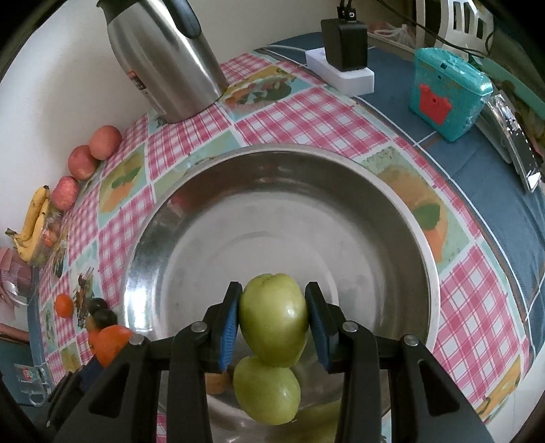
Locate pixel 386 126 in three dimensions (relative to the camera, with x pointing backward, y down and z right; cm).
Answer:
(-16.9, -11.0, 11.6)

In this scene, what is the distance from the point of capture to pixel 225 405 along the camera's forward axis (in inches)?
4.61

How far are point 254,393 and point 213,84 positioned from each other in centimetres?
34.5

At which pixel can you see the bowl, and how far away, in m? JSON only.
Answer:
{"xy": [389, 194], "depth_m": 0.113}

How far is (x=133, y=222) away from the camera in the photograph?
0.210 meters

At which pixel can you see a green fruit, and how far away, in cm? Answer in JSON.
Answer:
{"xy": [273, 317], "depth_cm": 9.3}

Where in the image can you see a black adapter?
(344,48)

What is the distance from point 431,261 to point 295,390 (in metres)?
0.107

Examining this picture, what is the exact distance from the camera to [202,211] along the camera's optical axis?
17.4cm

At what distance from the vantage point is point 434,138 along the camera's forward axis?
15.1 centimetres

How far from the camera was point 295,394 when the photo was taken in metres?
0.093

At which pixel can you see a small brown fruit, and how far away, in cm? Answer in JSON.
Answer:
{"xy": [216, 382], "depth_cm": 11.2}

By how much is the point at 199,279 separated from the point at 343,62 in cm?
26.7

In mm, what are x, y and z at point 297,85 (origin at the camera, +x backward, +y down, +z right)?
(-221, -194, 34)

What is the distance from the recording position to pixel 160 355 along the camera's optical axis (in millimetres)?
64

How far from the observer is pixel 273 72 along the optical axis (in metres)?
0.250

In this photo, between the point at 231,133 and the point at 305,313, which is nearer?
the point at 305,313

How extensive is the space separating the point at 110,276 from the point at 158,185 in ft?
0.415

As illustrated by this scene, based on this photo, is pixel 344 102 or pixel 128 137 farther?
pixel 128 137

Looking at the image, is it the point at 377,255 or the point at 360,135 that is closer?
the point at 377,255

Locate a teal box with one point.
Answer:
(446, 95)

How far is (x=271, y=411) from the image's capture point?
0.273 ft
